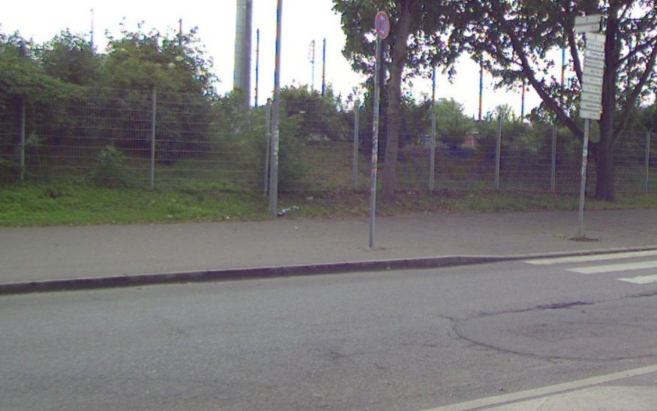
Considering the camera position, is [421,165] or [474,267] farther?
[421,165]

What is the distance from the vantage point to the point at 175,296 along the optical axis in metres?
8.17

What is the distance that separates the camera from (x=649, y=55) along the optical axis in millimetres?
21741

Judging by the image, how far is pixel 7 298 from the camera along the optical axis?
26.8 feet

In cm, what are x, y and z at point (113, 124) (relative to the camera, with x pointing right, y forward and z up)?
(-479, 1739, 179)

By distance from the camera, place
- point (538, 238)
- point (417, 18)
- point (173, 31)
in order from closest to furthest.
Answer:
1. point (538, 238)
2. point (417, 18)
3. point (173, 31)

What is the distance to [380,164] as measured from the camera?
18.4m

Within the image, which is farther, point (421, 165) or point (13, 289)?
point (421, 165)

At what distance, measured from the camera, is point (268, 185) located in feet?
52.1

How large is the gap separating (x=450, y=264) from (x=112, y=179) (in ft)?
28.0

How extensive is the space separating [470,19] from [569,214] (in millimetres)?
7316

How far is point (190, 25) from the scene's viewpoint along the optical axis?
2029cm

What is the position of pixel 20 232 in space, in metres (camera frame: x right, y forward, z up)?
(-4.70, 12.16, -0.39)

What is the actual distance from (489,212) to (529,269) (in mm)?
7069

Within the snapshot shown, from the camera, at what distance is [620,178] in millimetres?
25799

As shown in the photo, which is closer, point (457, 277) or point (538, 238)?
point (457, 277)

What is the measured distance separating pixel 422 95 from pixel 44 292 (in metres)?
18.1

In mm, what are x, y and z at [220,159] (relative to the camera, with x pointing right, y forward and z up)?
(-2587, 18551, 1109)

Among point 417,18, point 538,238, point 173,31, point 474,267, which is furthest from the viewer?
point 173,31

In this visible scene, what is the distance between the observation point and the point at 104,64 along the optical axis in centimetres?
1875

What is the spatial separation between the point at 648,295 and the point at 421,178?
12.0 m

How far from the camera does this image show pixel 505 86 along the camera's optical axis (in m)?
24.2

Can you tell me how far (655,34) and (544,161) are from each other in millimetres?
5829
